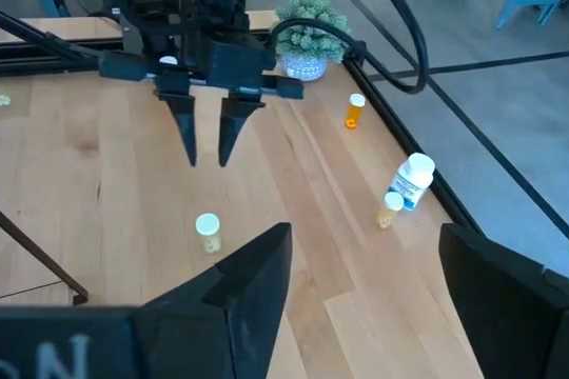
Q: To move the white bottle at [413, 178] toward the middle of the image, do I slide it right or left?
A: left
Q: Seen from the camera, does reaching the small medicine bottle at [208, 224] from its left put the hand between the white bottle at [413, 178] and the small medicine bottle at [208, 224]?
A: no
